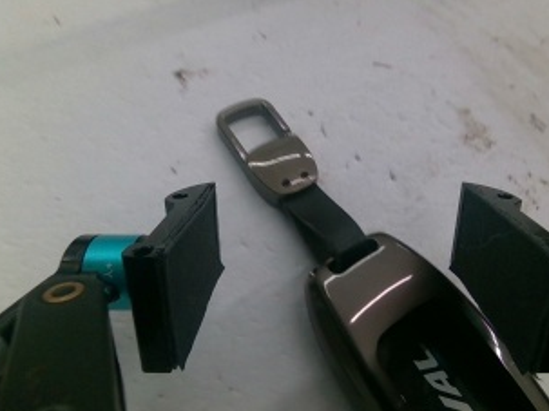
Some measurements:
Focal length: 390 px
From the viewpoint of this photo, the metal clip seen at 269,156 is 13 cm away.
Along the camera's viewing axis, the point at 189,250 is 8 cm out.
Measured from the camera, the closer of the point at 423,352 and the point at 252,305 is the point at 423,352.
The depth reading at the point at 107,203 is 13 cm.
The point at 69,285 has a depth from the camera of 6 cm.
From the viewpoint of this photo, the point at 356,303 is 10 cm away.
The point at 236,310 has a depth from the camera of 11 cm.
